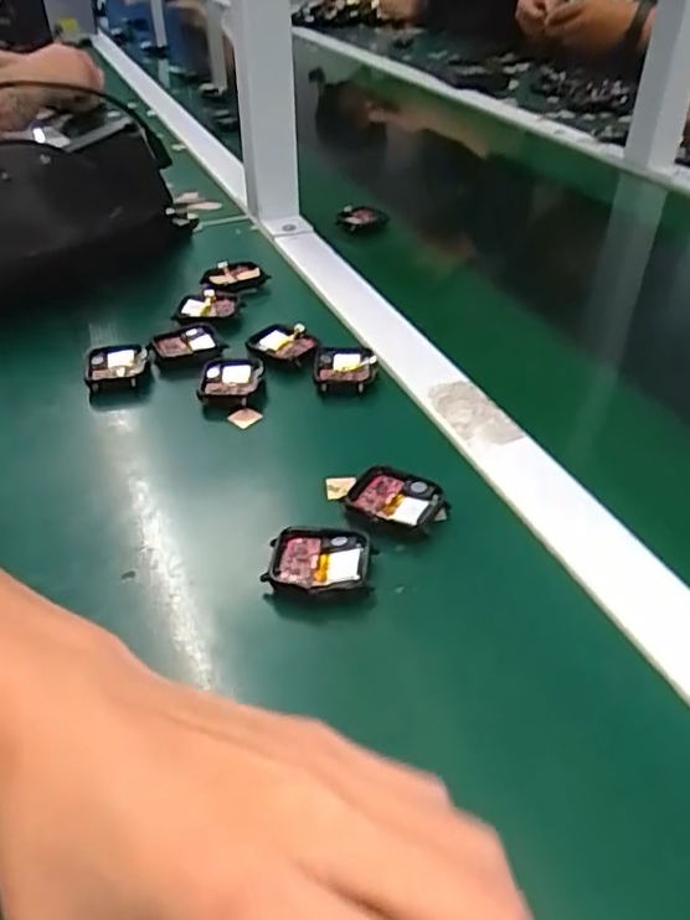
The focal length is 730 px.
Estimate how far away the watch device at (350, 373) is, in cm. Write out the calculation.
Endpoints: (313, 370), (378, 370)
True size ~ 4.1 cm
Size in pixels = 378 - 313 = 65 px
Depth = focal length * true size / size in pixels = 730 * 4.1 / 65 = 46.0 cm
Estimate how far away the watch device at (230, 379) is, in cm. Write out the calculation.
Endpoints: (201, 379), (264, 378)
True size ~ 3.9 cm
Size in pixels = sqrt((264 - 201)**2 + (379 - 378)**2) = 63 px
Depth = focal length * true size / size in pixels = 730 * 3.9 / 63 = 45.2 cm
